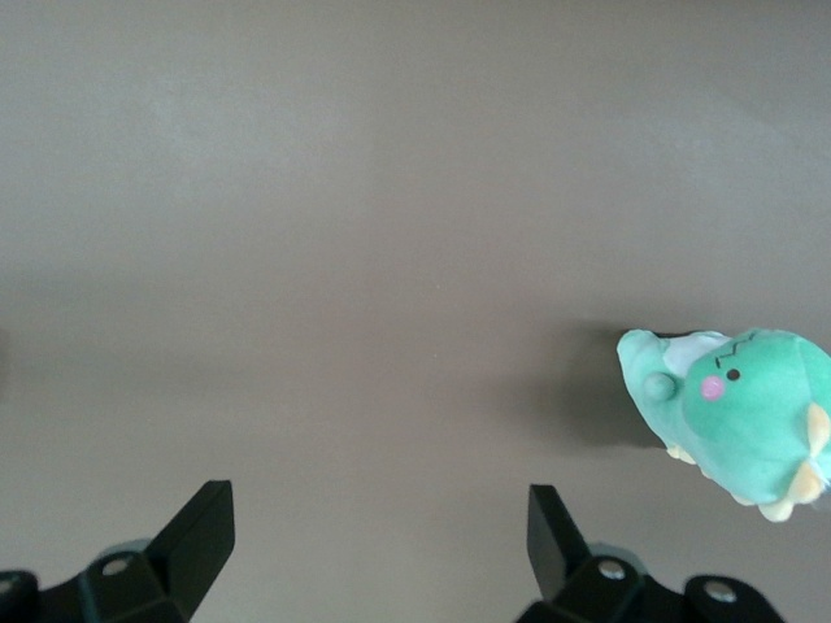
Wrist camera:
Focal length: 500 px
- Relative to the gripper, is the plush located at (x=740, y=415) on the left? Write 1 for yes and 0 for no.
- 0
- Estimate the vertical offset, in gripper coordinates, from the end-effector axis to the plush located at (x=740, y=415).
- Down by 1.1 inches.
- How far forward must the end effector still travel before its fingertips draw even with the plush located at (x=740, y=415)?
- 6.6 inches.
